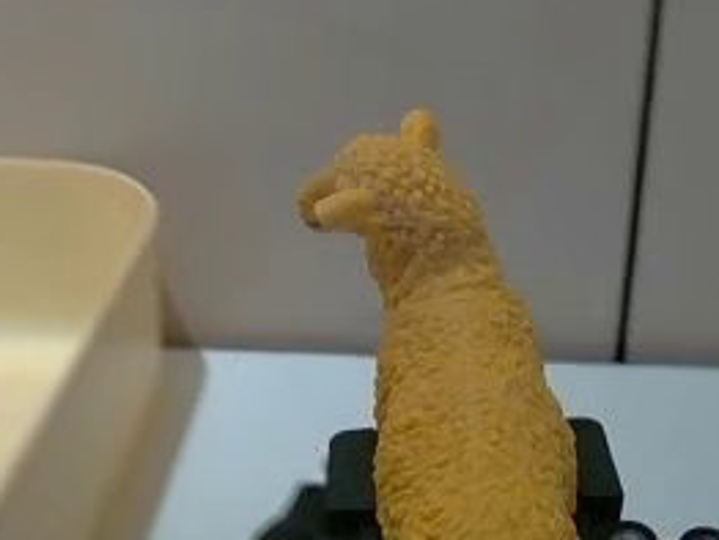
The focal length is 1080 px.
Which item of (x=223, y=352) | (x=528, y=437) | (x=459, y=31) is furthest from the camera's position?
(x=223, y=352)

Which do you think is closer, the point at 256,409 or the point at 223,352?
the point at 256,409

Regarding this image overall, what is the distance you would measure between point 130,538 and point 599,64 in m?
0.24

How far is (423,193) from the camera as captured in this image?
0.555 feet

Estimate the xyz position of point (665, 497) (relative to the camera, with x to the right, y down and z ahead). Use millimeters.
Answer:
(111, 82, 384)

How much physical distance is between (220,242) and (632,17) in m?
0.19

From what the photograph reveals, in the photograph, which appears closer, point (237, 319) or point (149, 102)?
point (149, 102)

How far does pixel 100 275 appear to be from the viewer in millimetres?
438

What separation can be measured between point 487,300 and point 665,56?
262mm

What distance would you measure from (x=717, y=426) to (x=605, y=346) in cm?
6.1

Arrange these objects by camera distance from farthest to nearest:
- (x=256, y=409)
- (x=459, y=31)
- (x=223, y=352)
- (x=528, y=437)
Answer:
(x=223, y=352) → (x=256, y=409) → (x=459, y=31) → (x=528, y=437)

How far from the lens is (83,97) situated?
0.42 metres

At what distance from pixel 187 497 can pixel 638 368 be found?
0.19 m

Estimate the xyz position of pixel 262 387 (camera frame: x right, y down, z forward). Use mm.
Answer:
(-38, 47, 438)

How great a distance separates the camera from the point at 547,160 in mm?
419

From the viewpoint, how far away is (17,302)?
17.73 inches

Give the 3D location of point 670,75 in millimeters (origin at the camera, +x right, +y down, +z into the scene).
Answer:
(118, -74, 397)

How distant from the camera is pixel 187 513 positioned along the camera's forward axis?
0.38 m

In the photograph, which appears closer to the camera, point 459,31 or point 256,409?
point 459,31

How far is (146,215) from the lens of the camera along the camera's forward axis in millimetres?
411

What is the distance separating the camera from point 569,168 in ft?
1.38

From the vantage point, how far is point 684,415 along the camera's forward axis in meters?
0.42

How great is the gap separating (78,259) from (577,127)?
0.20 m
